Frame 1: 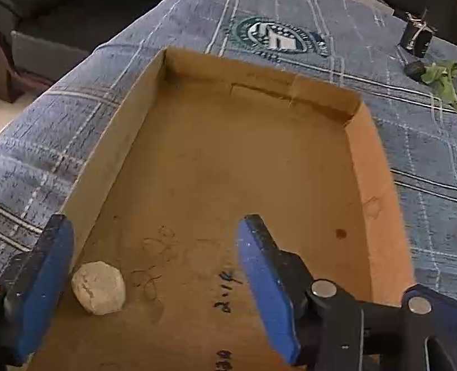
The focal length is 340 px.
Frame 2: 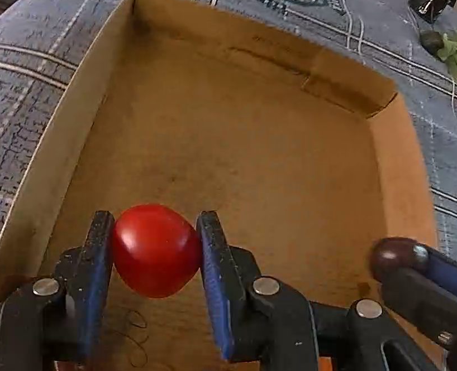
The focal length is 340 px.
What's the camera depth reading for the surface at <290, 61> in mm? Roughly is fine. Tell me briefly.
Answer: Around 219 mm.
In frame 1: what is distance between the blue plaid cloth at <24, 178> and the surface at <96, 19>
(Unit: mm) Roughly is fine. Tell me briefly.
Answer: I'd say 1121 mm.
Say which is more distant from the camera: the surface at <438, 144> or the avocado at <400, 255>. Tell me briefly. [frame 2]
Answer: That would be the surface at <438, 144>.
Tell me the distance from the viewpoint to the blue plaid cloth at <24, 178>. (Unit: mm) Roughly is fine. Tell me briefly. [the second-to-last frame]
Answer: Roughly 204 mm.
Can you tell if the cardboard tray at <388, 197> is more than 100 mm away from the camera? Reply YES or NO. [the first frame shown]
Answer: YES
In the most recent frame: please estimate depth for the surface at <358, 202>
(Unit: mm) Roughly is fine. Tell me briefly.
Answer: Approximately 209 mm.
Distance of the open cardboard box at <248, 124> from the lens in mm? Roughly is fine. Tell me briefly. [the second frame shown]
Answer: 201 mm, roughly.
